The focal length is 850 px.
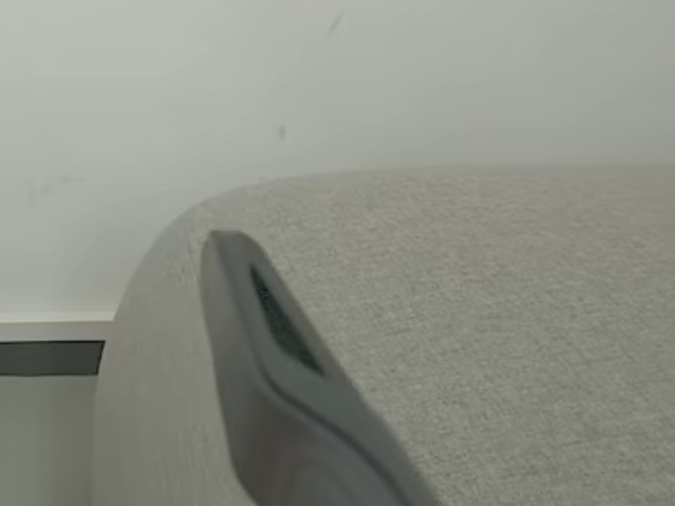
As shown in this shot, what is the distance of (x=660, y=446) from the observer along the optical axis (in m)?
0.31

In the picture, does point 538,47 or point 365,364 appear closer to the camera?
point 365,364

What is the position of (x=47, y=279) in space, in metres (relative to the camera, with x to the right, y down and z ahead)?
(-0.256, 0.027, 0.731)

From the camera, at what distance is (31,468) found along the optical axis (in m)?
0.69

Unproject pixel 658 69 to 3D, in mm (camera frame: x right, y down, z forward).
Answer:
(251, -152, 795)

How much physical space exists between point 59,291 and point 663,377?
538 mm

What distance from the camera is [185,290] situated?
40.6 cm

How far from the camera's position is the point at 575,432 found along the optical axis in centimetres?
31.1

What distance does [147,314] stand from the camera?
42.8cm

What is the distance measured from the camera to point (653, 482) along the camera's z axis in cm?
29.5

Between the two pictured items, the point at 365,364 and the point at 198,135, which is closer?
the point at 365,364

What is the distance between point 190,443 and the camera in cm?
34.1

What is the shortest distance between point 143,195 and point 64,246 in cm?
8.6

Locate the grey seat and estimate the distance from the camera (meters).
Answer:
(668,410), 0.321 meters

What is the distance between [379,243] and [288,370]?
0.32 m

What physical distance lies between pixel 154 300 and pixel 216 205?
6.9cm

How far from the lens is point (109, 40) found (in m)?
0.63
